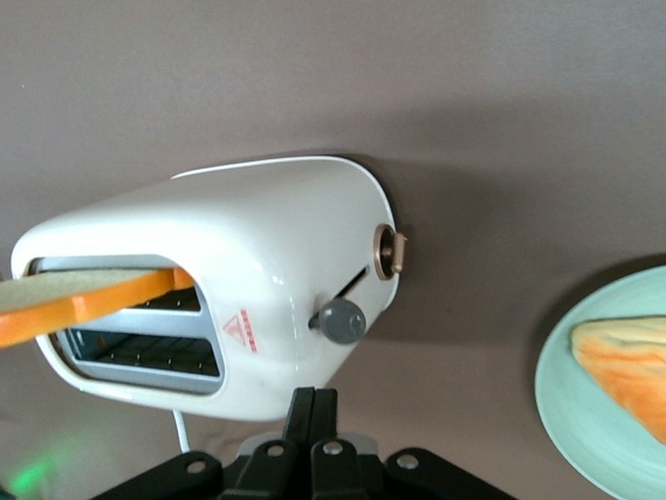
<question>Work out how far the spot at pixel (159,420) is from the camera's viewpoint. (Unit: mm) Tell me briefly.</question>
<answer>The spot at pixel (159,420) is at a depth of 576 mm.</answer>
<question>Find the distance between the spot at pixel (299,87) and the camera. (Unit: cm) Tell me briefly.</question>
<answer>Seen from the camera, the spot at pixel (299,87) lies at a depth of 34.5 cm.</answer>
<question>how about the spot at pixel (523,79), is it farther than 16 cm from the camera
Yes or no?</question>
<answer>Yes.</answer>
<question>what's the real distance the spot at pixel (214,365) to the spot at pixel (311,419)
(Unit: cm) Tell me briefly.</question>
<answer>distance from the spot at pixel (214,365) to the spot at pixel (311,419) is roughly 15.8 cm</answer>
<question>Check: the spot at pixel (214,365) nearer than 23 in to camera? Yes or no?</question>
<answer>Yes.</answer>
